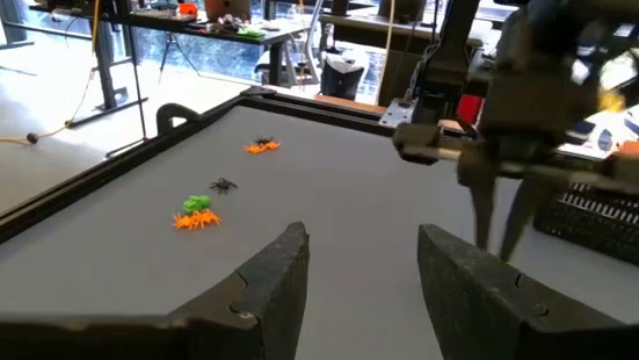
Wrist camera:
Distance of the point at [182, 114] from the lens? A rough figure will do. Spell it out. sixty-two centimetres
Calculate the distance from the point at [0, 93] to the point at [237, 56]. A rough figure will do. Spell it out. one hundred eighty-two centimetres
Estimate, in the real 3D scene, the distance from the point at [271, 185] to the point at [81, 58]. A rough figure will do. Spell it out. three hundred seventy-five centimetres
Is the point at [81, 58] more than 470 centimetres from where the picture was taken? no
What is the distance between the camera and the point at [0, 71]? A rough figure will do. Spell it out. three hundred eighteen centimetres
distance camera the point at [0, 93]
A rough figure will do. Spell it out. two hundred seventy-nine centimetres
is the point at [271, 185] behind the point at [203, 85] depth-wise no
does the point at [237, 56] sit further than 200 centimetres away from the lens yes
